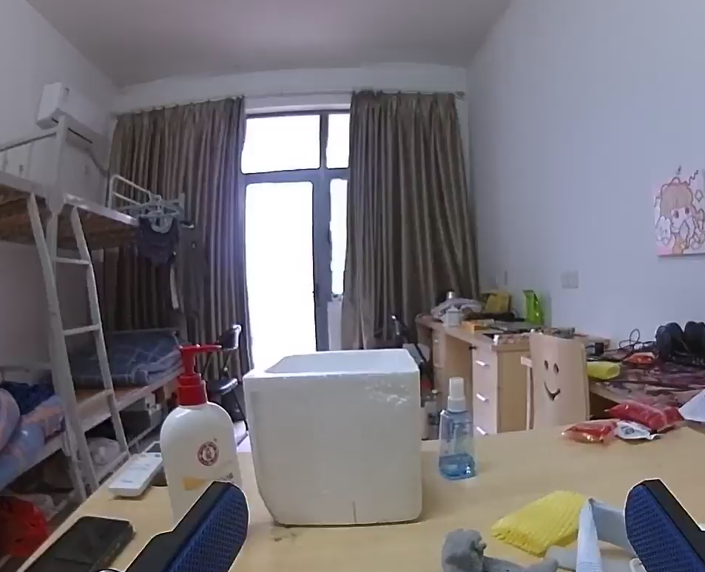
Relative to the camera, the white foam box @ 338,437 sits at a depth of 41.5 centimetres.
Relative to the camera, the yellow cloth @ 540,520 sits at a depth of 35.2 centimetres.
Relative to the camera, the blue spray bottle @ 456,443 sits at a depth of 52.0 centimetres.
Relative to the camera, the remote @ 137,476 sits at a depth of 51.1 centimetres.
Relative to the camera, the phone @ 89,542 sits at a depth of 34.6 centimetres.
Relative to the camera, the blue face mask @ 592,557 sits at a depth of 24.4 centimetres.
